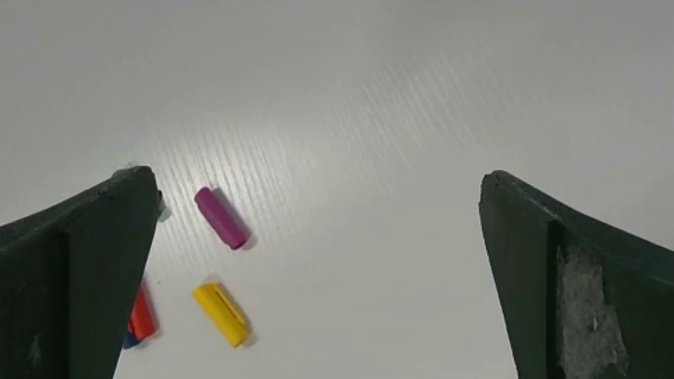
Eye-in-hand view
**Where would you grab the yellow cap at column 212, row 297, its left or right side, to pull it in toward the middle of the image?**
right

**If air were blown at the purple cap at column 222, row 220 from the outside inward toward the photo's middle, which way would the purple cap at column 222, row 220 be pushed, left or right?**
right

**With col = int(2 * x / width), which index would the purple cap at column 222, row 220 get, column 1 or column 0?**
column 0

